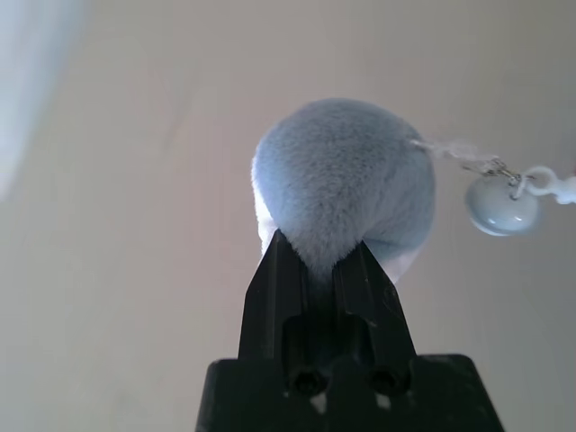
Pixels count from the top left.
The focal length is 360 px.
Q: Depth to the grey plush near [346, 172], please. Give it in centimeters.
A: It's roughly 11.1 cm from the lens.
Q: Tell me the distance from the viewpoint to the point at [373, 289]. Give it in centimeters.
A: Around 8.8 cm.
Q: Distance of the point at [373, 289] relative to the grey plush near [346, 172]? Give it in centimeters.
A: Roughly 4.0 cm.
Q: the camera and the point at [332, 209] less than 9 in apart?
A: Yes
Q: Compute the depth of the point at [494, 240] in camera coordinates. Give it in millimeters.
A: Somewhere near 173 mm.
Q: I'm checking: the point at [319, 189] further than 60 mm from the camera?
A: Yes
